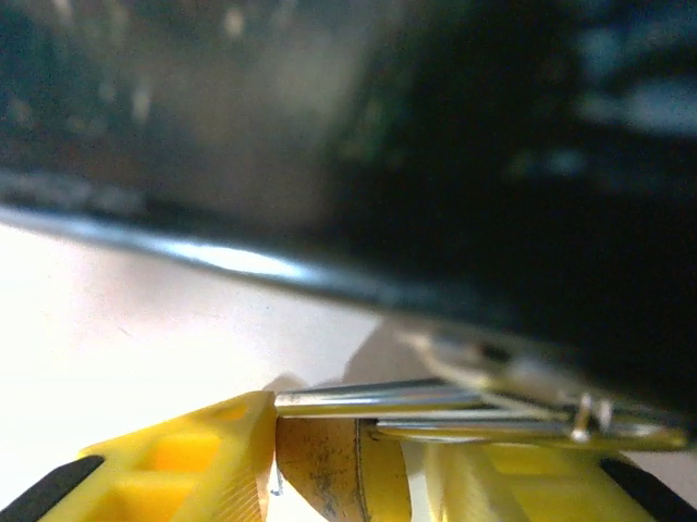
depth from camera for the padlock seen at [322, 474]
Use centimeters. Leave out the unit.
8.4
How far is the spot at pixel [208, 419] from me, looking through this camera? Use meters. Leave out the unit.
0.077
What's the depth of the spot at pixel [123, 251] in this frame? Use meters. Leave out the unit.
0.128
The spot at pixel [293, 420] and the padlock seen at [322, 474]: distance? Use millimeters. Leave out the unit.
13
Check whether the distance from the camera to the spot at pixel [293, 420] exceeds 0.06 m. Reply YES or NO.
YES.
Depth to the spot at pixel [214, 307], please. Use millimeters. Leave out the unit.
117
